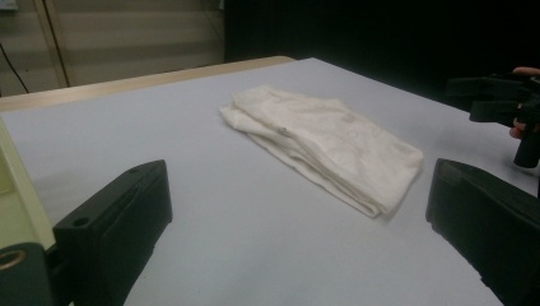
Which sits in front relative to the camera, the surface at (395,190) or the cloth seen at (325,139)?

the surface at (395,190)

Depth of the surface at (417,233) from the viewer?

roughly 10.1in

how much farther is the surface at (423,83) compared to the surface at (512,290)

roughly 27.6in

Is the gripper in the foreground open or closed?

Open

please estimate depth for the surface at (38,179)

roughly 9.8in

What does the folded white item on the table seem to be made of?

Soft fabric

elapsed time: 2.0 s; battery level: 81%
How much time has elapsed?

2.0 s

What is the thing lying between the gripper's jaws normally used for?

Wiping or drying

